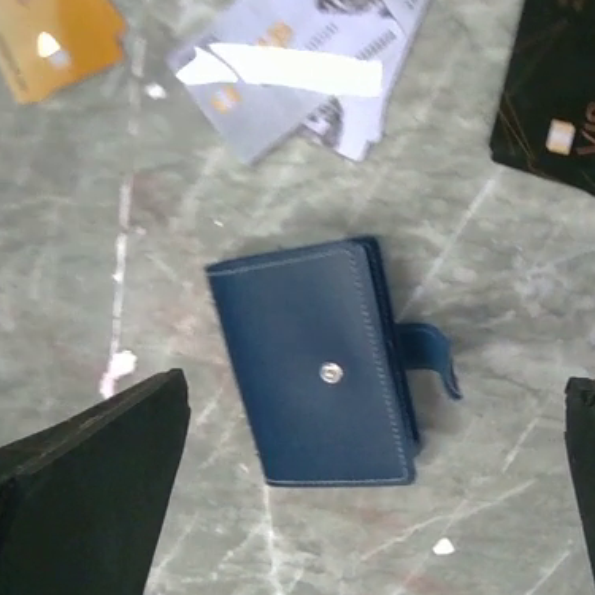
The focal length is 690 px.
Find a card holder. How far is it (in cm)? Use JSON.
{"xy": [324, 360], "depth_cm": 28.0}
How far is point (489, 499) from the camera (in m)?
0.32
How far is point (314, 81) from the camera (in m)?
0.28
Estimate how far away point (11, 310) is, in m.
0.33
